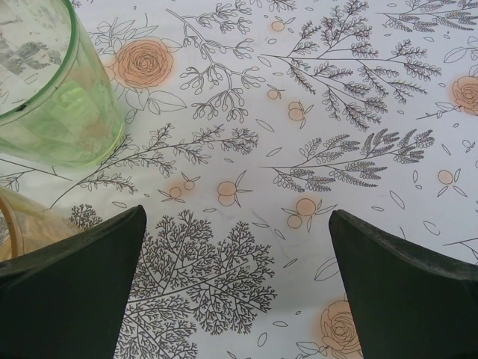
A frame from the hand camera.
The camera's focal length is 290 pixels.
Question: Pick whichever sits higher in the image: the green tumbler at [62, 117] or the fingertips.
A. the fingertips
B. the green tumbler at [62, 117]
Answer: B. the green tumbler at [62, 117]

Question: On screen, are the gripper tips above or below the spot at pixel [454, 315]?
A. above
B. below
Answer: A. above

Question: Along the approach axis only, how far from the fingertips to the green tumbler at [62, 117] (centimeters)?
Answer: 1.5 centimeters

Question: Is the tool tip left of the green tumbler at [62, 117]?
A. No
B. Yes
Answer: A. No

